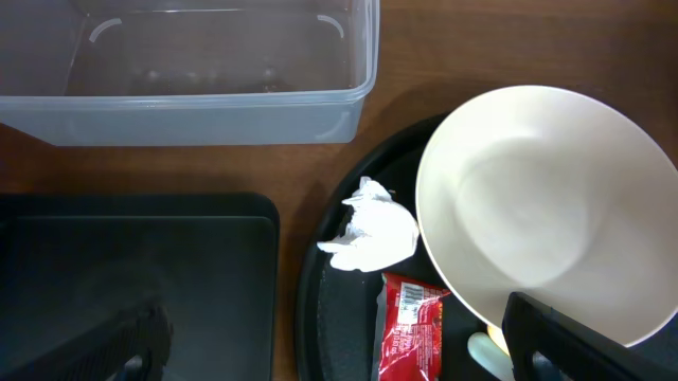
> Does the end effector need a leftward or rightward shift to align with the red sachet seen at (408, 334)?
right
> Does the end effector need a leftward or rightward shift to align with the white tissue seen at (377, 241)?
right
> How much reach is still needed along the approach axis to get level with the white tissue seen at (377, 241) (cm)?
14.5
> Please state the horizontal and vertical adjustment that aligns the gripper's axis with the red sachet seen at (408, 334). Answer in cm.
right: 5.2 and down: 13.9
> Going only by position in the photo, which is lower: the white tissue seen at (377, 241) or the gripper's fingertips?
the gripper's fingertips
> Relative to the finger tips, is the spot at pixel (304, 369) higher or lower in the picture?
lower
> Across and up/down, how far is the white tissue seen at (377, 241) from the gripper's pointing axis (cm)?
right: 2.8 and down: 7.5
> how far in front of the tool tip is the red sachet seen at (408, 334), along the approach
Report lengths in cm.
11.5
